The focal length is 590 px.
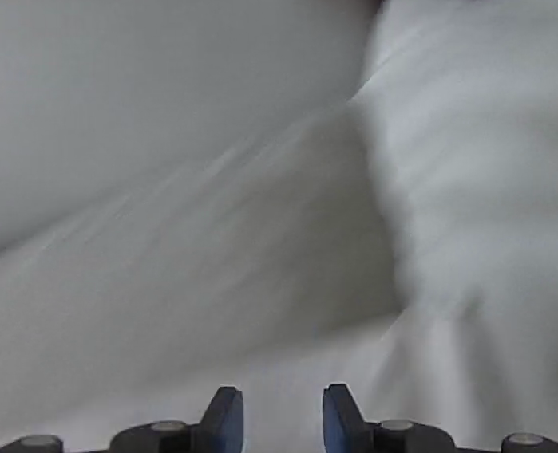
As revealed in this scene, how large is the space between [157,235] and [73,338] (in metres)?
0.10

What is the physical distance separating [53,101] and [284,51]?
0.23m

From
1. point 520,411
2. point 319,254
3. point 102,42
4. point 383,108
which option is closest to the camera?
point 520,411

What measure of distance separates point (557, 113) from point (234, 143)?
0.988ft

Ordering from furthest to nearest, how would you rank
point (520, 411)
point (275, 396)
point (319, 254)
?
point (319, 254), point (275, 396), point (520, 411)

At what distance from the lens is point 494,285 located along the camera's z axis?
207mm

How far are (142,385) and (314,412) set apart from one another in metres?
0.10

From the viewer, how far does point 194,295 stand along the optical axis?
0.34 meters

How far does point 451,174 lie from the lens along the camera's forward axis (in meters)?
0.27

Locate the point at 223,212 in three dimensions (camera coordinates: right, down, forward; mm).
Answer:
(-38, -10, 401)

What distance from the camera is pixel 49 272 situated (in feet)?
1.50

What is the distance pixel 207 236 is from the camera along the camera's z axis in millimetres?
387

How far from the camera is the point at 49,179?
0.55 m

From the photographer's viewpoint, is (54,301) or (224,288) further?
(54,301)

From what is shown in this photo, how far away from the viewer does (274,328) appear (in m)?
0.29

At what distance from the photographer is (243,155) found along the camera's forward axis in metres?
0.46

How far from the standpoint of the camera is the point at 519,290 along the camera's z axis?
0.638 feet

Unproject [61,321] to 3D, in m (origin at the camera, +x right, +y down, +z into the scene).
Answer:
(-0.150, 0.064, 0.389)

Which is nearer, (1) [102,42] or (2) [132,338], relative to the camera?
(2) [132,338]

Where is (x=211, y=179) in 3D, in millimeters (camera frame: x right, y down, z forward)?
(-52, -36, 450)

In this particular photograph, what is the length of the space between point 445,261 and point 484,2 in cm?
17.7

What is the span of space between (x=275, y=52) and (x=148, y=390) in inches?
11.91

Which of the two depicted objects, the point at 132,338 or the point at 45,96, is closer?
the point at 132,338
